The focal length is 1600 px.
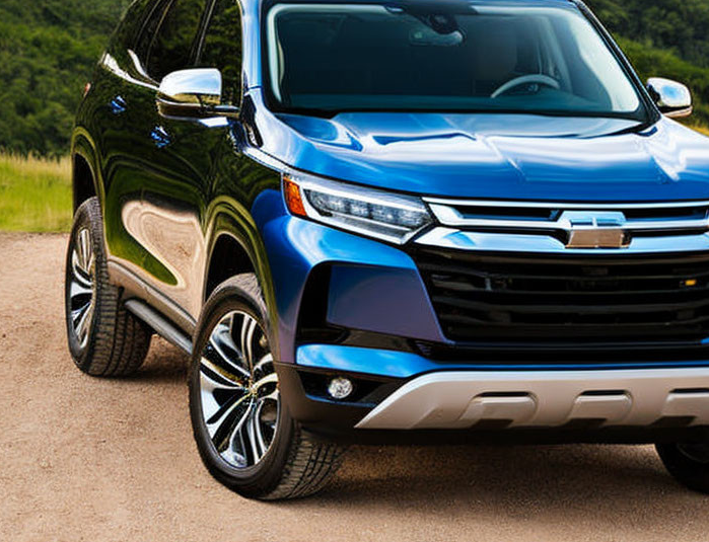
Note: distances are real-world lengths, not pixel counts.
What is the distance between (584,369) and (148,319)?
8.22 ft

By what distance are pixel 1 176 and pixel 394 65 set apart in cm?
1271

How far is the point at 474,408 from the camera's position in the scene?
4995 mm

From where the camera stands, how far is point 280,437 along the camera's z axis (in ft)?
17.7

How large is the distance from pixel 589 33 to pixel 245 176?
196 centimetres

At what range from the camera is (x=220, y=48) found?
6.47 m

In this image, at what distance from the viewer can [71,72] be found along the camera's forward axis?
43.9m

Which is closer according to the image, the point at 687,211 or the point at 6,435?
the point at 687,211

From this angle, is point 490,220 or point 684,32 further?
point 684,32

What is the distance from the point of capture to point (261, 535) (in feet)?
17.3

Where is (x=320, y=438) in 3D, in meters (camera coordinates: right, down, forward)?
(-0.11, 0.55, 5.26)

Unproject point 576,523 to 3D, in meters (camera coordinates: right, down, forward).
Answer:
(0.78, 0.89, 5.57)

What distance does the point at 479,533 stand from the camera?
17.7 ft

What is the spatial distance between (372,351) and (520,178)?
2.41ft

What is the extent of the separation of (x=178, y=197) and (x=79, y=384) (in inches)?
65.6

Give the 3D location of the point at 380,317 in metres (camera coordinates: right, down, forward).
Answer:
(0.08, 0.15, 5.01)

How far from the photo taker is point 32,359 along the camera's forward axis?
8272 mm

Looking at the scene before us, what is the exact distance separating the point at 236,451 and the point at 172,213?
1193 millimetres

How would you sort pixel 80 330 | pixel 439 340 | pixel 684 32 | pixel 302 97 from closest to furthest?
1. pixel 439 340
2. pixel 302 97
3. pixel 80 330
4. pixel 684 32

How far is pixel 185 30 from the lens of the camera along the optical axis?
6947mm

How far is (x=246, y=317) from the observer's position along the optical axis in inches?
219

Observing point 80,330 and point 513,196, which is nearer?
point 513,196

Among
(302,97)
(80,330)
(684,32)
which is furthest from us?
(684,32)
